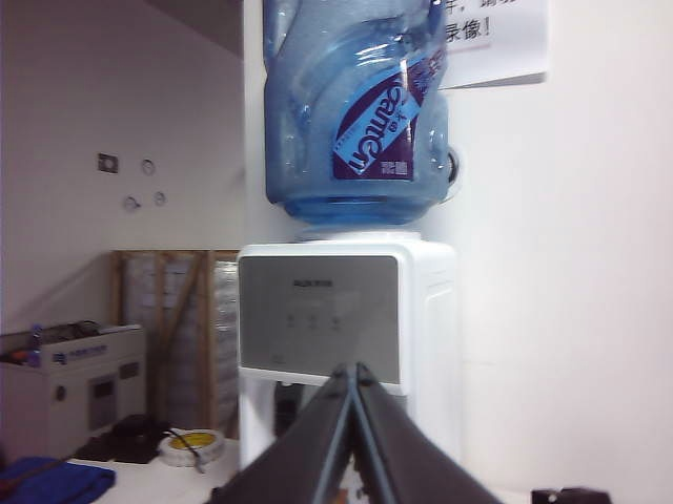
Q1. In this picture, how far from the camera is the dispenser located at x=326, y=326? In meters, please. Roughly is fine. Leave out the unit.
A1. 0.6

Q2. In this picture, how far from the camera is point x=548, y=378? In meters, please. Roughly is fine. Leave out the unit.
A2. 0.8

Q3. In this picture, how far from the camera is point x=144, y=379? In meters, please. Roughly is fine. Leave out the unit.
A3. 2.3

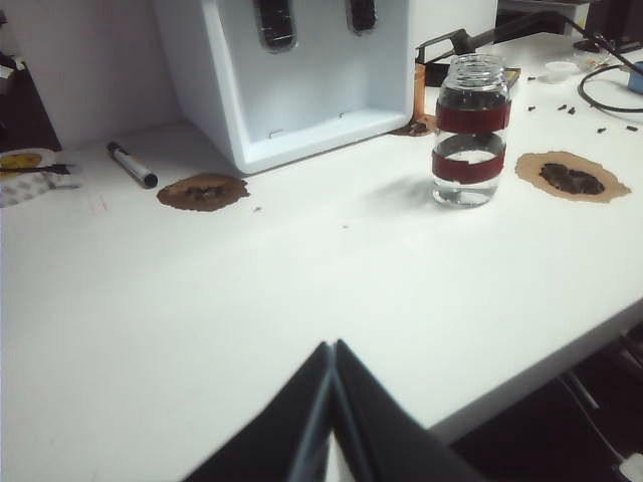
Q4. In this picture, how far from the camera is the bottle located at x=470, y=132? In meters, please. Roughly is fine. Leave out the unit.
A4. 0.4

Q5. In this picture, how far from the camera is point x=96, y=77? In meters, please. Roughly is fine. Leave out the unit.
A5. 0.6

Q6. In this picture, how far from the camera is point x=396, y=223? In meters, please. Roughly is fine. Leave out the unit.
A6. 0.4

